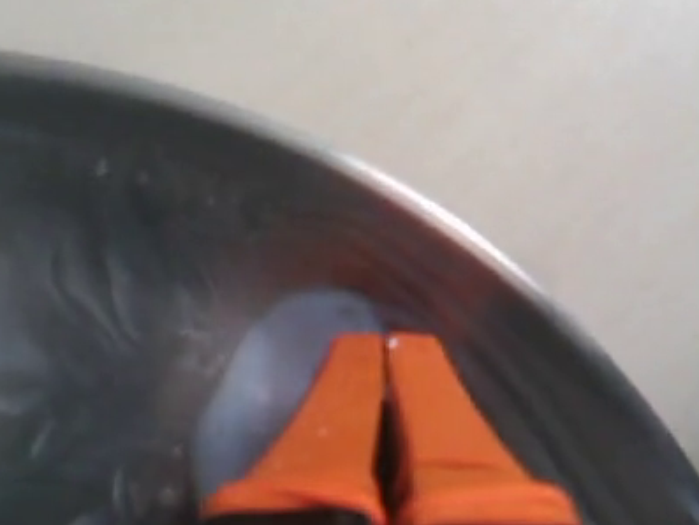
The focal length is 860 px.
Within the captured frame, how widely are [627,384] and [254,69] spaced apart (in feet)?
0.255

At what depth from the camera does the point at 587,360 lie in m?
0.137

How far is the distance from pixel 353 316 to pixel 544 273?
1.40 inches

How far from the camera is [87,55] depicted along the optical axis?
131mm

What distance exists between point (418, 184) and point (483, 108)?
18 millimetres

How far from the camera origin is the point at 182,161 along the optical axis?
12.6cm

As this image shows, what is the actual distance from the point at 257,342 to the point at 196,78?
0.042m

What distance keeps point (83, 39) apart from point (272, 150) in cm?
3.4

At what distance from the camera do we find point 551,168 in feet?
0.490

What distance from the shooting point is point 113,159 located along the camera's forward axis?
124 mm

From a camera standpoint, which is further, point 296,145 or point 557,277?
point 557,277

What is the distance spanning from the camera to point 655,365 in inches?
6.02

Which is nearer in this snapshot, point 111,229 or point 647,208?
point 111,229

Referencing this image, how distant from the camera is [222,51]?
136 millimetres

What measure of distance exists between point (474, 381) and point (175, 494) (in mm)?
48

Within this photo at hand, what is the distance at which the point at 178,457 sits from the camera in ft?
0.431

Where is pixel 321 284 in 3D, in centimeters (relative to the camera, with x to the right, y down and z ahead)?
(-0.4, 0.3, 13.5)

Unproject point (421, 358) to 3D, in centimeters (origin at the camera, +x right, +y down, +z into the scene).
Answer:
(0.9, 1.2, 10.9)

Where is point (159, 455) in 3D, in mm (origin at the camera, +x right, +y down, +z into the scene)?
(-27, 27, 131)

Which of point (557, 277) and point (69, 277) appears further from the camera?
point (557, 277)

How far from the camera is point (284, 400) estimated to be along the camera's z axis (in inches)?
5.31
